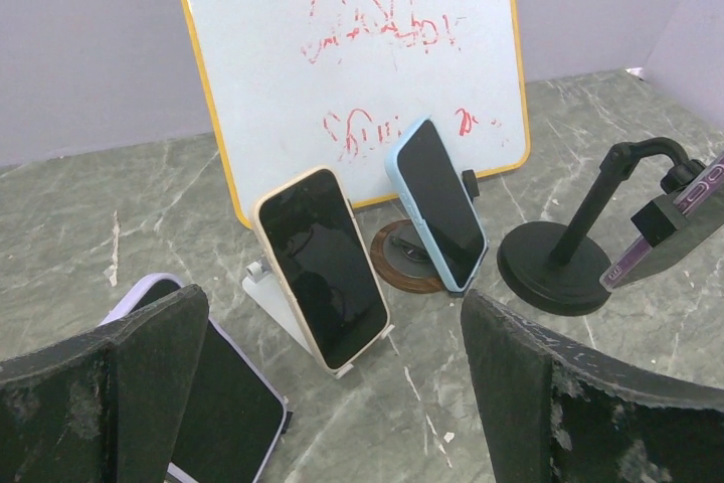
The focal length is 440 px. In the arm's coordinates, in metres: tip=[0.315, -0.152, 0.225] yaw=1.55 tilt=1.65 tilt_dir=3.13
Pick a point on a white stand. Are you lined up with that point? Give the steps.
White stand: at (265, 296)
Where the gripper would land if lowered vertically: (328, 480)
Offset right in the picture ≈ -0.065 m
Offset up in the picture ≈ 0.154 m
Picture right, in the arm's axes = (cos(yaw), sin(yaw)) = (cos(1.55), sin(1.55)) = (0.021, 1.000)
Picture up, in the arm's axes = (-sin(yaw), cos(yaw)) = (-1.000, 0.021)
Move = offset right × picture right + offset up × picture up = -0.065 × (0.021, 1.000) + 0.154 × (-1.000, 0.021) = (-0.155, -0.062) m
New position = tip + move = (0.315, -0.152) + (-0.155, -0.062) = (0.160, -0.214) m
Distance to move = √((-0.155)² + (-0.062)²) = 0.167 m
Lined up (within 0.02 m)? 0.167 ≥ 0.02, so no
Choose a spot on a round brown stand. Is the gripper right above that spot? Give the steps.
Round brown stand: at (393, 253)
Where the gripper would land if lowered vertically: (328, 480)
Offset right in the picture ≈ 0.055 m
Offset up in the picture ≈ 0.203 m
Picture right, in the arm's axes = (cos(yaw), sin(yaw)) = (cos(1.55), sin(1.55)) = (0.021, 1.000)
Picture up, in the arm's axes = (-sin(yaw), cos(yaw)) = (-1.000, 0.021)
Move = offset right × picture right + offset up × picture up = 0.055 × (0.021, 1.000) + 0.203 × (-1.000, 0.021) = (-0.202, 0.059) m
New position = tip + move = (0.315, -0.152) + (-0.202, 0.059) = (0.113, -0.093) m
Distance to move = √((-0.202)² + 0.059²) = 0.210 m
Lined up (within 0.02 m)? 0.210 ≥ 0.02, so no
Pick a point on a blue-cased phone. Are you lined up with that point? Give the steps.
Blue-cased phone: at (438, 206)
Where the gripper would land if lowered vertically: (328, 480)
Offset right in the picture ≈ 0.085 m
Offset up in the picture ≈ 0.192 m
Picture right, in the arm's axes = (cos(yaw), sin(yaw)) = (cos(1.55), sin(1.55)) = (0.021, 1.000)
Picture up, in the arm's axes = (-sin(yaw), cos(yaw)) = (-1.000, 0.021)
Move = offset right × picture right + offset up × picture up = 0.085 × (0.021, 1.000) + 0.192 × (-1.000, 0.021) = (-0.190, 0.089) m
New position = tip + move = (0.315, -0.152) + (-0.190, 0.089) = (0.125, -0.063) m
Distance to move = √((-0.190)² + 0.089²) = 0.210 m
Lined up (within 0.02 m)? 0.210 ≥ 0.02, so no
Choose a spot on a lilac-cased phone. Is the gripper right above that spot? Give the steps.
Lilac-cased phone: at (228, 404)
Where the gripper would land if lowered vertically: (328, 480)
Offset right in the picture ≈ -0.062 m
Offset up in the picture ≈ 0.022 m
Picture right, in the arm's axes = (cos(yaw), sin(yaw)) = (cos(1.55), sin(1.55)) = (0.021, 1.000)
Picture up, in the arm's axes = (-sin(yaw), cos(yaw)) = (-1.000, 0.021)
Move = offset right × picture right + offset up × picture up = -0.062 × (0.021, 1.000) + 0.022 × (-1.000, 0.021) = (-0.023, -0.062) m
New position = tip + move = (0.315, -0.152) + (-0.023, -0.062) = (0.292, -0.214) m
Distance to move = √((-0.023)² + (-0.062)²) = 0.066 m
Lined up (within 0.02 m)? 0.066 ≥ 0.02, so no
